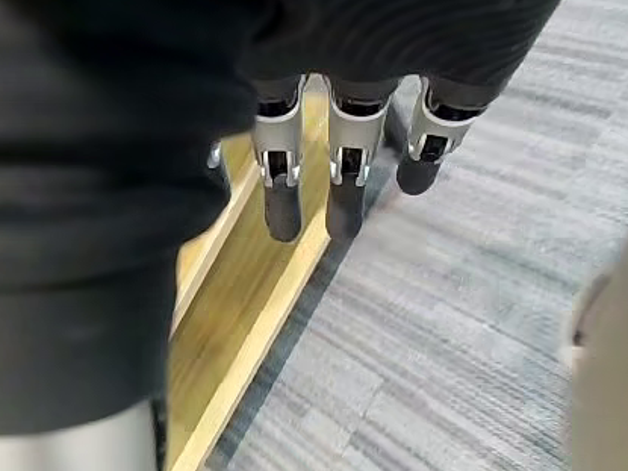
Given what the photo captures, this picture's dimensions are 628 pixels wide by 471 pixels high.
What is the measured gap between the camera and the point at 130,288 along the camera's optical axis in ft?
0.177

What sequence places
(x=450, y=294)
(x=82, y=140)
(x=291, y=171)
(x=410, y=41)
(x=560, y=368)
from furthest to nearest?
1. (x=450, y=294)
2. (x=560, y=368)
3. (x=291, y=171)
4. (x=410, y=41)
5. (x=82, y=140)

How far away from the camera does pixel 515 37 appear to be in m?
0.075

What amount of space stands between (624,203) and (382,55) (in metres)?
0.563

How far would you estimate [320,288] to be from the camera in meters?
0.674

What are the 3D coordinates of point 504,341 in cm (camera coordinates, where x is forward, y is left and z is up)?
(53.8, -22.8, -12.7)

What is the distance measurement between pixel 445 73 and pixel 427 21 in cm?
2.0

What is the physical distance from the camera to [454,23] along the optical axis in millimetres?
67

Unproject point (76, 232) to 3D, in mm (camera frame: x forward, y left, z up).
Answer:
(47, 24, 0)

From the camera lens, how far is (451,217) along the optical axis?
1.999 feet

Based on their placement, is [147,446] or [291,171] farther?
[291,171]

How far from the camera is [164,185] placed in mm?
52

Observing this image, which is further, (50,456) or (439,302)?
(439,302)

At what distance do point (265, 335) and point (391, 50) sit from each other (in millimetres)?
534

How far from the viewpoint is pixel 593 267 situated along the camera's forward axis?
516 millimetres

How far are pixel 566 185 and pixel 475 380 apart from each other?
0.260m

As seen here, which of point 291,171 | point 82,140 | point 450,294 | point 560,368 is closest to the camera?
point 82,140

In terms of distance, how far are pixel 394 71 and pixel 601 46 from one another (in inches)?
25.19

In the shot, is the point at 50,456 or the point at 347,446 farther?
the point at 347,446

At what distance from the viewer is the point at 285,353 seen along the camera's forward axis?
2.203 ft

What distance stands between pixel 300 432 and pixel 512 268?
35.9 centimetres

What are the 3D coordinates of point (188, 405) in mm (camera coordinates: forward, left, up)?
(591, 165, -223)

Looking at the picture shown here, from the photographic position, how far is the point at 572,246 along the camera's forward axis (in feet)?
1.746
